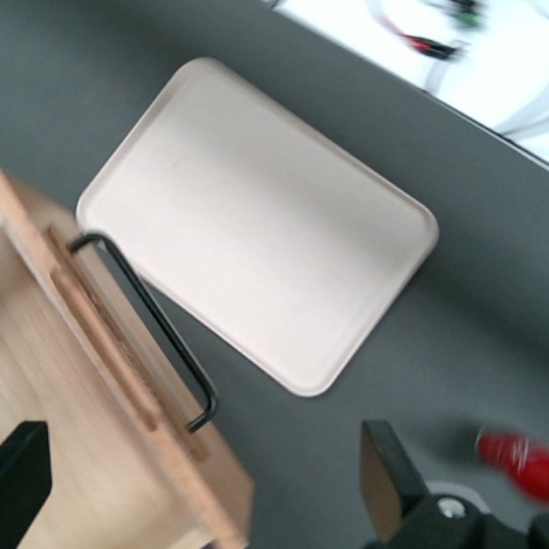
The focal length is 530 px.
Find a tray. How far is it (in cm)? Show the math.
Pixel: (261, 224)
Endpoints: (134, 127), (381, 317)
Size in pixels = √((381 − 134)² + (317 − 127)²) = 312 px
Real size ≈ 38.3 cm
Distance = focal length × real size ÷ size in pixels = 530 × 38.3 ÷ 312 = 65.1 cm
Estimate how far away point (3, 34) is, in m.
0.703
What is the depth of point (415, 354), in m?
0.614
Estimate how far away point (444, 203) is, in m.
0.632
